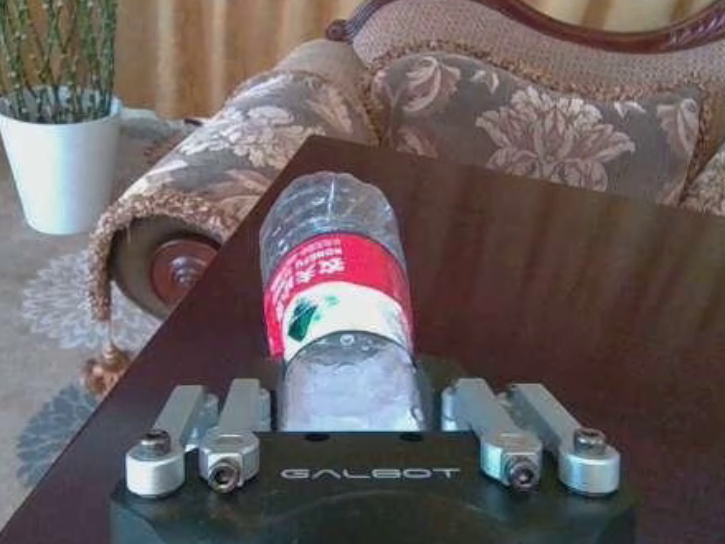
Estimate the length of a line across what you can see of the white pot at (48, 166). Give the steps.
Actual size ≈ 27.1 cm
Opposite edges: (10, 166), (114, 166)
Size in pixels = 114 - 10 = 104 px
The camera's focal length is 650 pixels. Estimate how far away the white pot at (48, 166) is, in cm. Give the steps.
Depth = focal length × actual size / size in pixels = 650 × 27.1 / 104 = 169.4 cm
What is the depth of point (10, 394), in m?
1.32
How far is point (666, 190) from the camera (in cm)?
131.7
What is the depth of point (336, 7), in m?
2.13
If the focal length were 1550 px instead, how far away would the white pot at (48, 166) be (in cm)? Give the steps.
Depth = focal length × actual size / size in pixels = 1550 × 27.1 / 104 = 403.9 cm
